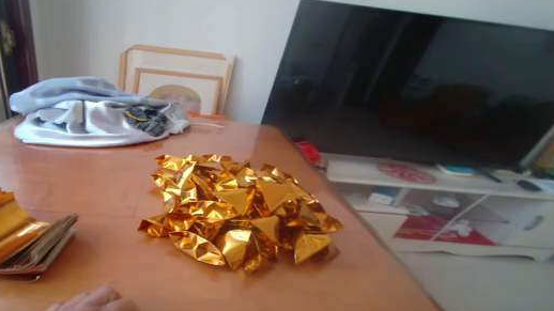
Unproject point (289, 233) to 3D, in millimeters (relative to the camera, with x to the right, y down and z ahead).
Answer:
(16, 148, 495)

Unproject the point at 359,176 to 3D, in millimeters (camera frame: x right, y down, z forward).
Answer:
(337, 125, 1605)

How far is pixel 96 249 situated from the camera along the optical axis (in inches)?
15.57

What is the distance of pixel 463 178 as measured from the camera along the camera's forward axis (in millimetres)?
1820

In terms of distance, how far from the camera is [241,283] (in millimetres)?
407

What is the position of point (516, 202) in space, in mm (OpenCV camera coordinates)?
(1089, 312, 1922)

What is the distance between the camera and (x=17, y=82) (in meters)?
1.137

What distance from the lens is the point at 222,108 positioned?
1.579 meters

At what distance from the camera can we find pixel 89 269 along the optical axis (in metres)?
0.359

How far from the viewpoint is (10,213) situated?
1.220 ft

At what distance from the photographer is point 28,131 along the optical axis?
718mm

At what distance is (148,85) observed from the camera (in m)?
1.479
